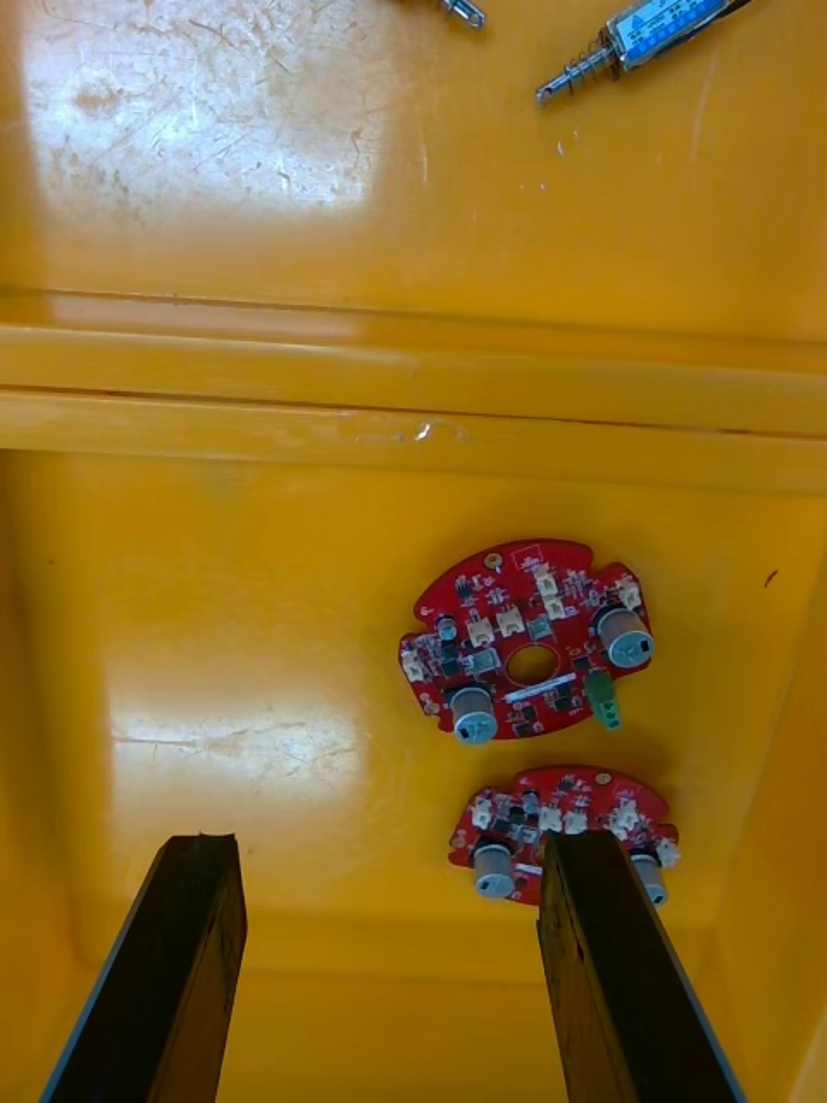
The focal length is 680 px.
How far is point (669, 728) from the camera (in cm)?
27.3
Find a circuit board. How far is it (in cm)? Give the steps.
Pixel: (491, 607)
Edges: (403, 669), (645, 608)
Size in pixels = sqrt((645 - 403)^2 + (669 - 608)^2) = 250 px
True size: about 9.1 cm
Distance from the camera = focal length * true size / size in pixels = 680 * 9.1 / 250 = 24.8 cm
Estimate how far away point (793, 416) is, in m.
0.166
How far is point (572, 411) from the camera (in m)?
0.167
